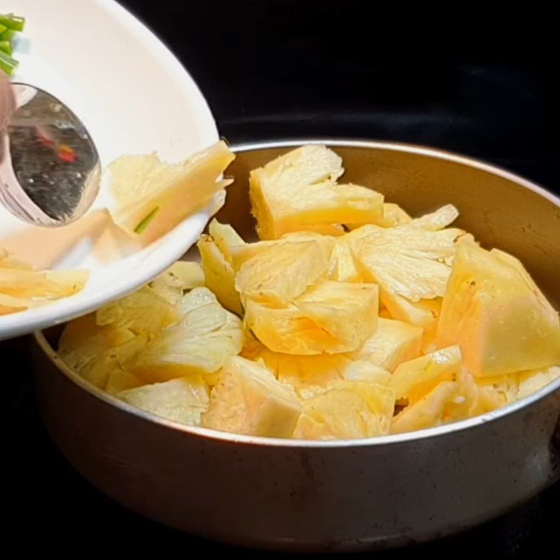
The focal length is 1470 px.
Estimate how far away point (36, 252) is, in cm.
52.8
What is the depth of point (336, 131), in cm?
72.2
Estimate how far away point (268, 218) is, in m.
0.616
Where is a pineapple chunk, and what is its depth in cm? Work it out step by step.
Pixel: (307, 193)
Edge pixels: (250, 192), (381, 196)
Apparent size = sqrt((381 - 250)**2 + (196 - 192)**2) = 131 px
Real size ~ 5.5 cm
Distance from the camera = focal length * real size / apparent size = 1470 * 5.5 / 131 = 61.7 cm
